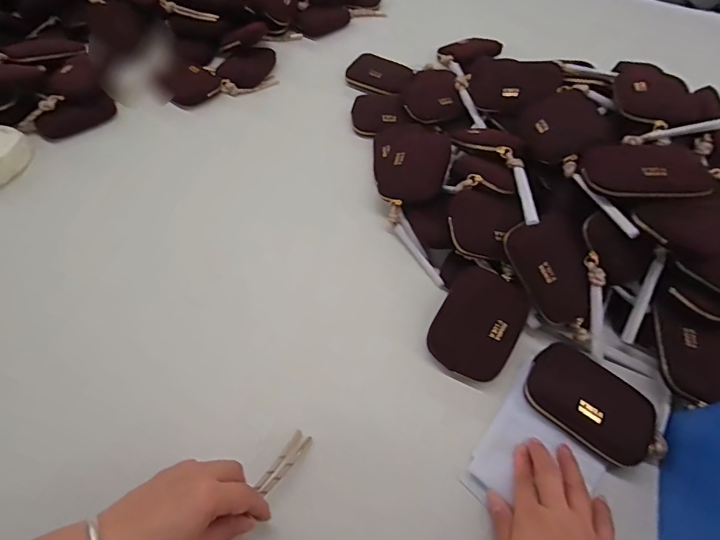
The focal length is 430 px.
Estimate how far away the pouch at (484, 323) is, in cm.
47.0
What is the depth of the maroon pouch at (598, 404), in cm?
42.4
